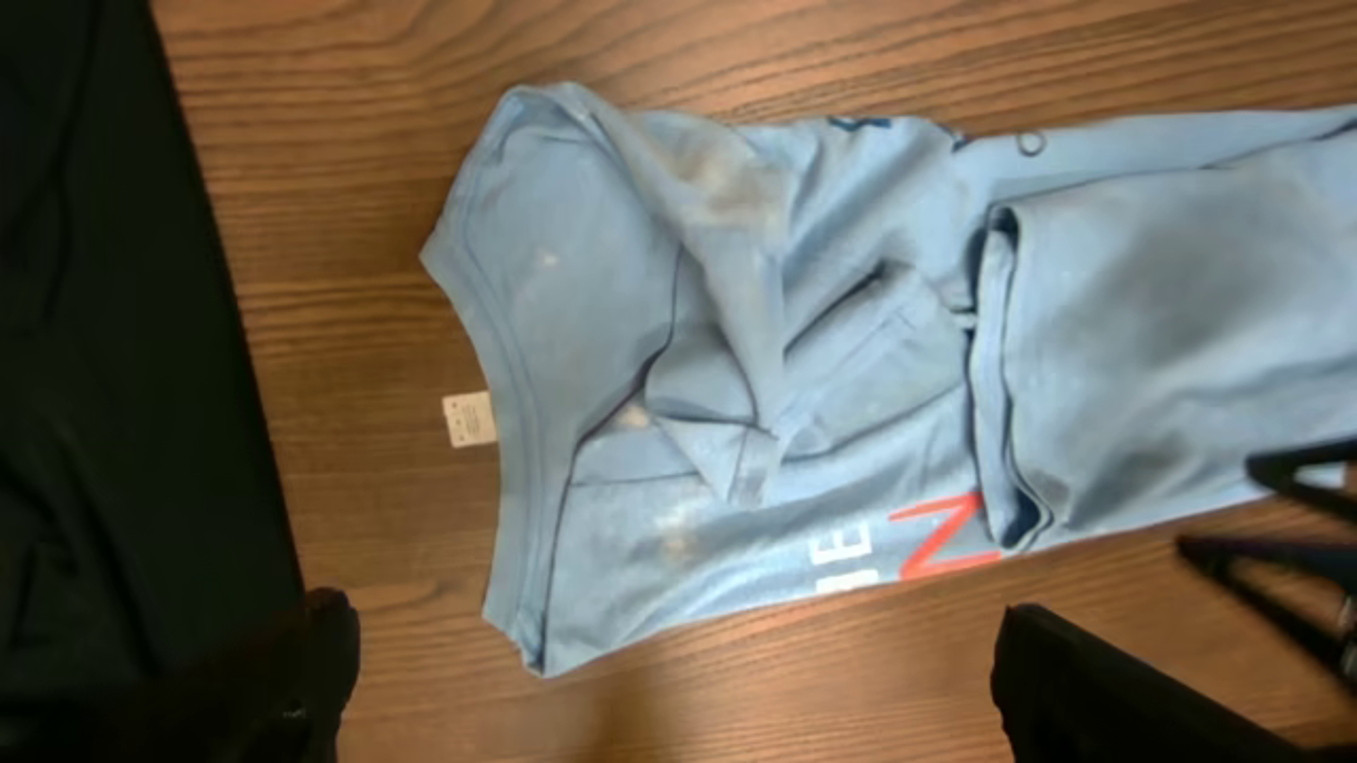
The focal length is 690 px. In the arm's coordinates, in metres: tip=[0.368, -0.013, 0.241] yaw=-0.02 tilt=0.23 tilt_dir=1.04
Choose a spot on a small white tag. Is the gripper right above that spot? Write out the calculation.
Small white tag: pixel (469, 414)
Going straight down, the gripper lands at: (621, 320)
Offset right in the picture: about -0.075 m
Offset up in the picture: about -0.047 m
Picture right, in the arm's axes = (cos(yaw), sin(yaw)) = (cos(-0.02), sin(-0.02)) = (1.000, -0.020)
Picture up, in the arm's axes = (-sin(yaw), cos(yaw)) = (0.020, 1.000)
Move = offset right * picture right + offset up * picture up = -0.075 * (1.000, -0.020) + (-0.047) * (0.020, 1.000) = (-0.076, -0.045) m
Target = tip + move = (0.368, -0.013) + (-0.076, -0.045) = (0.292, -0.058) m
Distance to move = sqrt((-0.076)^2 + (-0.045)^2) = 0.088 m
Lined up (within 0.02 m)? 0.088 >= 0.02, so no
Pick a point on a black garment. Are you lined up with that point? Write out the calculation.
Black garment: pixel (149, 560)
Going straight down, the gripper lands at: (621, 320)
Offset right in the picture: about -0.230 m
Offset up in the picture: about -0.116 m
Picture right, in the arm's axes = (cos(yaw), sin(yaw)) = (cos(-0.02), sin(-0.02)) = (1.000, -0.020)
Picture up, in the arm's axes = (-sin(yaw), cos(yaw)) = (0.020, 1.000)
Move = offset right * picture right + offset up * picture up = -0.230 * (1.000, -0.020) + (-0.116) * (0.020, 1.000) = (-0.232, -0.111) m
Target = tip + move = (0.368, -0.013) + (-0.232, -0.111) = (0.136, -0.124) m
Distance to move = sqrt((-0.232)^2 + (-0.111)^2) = 0.257 m
Lined up (within 0.02 m)? 0.257 >= 0.02, so no
